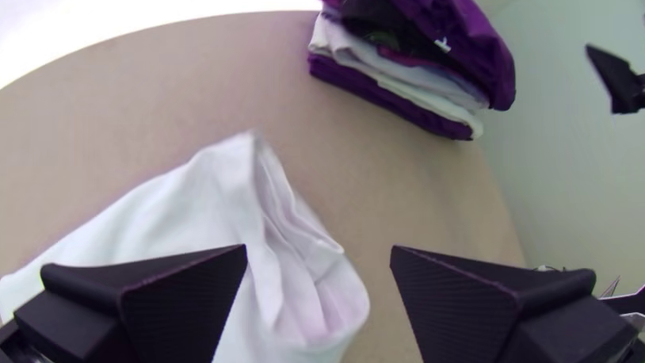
<question>Of the two, point (412, 201) and point (219, 233), which is closest to the camera?</question>
<answer>point (219, 233)</answer>
<question>Of point (345, 234) and the shirt at (233, 192), which one is farther from the camera?</question>
<answer>point (345, 234)</answer>
<question>Straight-line distance, the shirt at (233, 192) to point (219, 233)? Use cm.</question>
<answer>~3.9 cm</answer>
<question>Could you estimate how far point (249, 291) is from the camera? Use cm.</question>
<answer>~22.7 cm</answer>
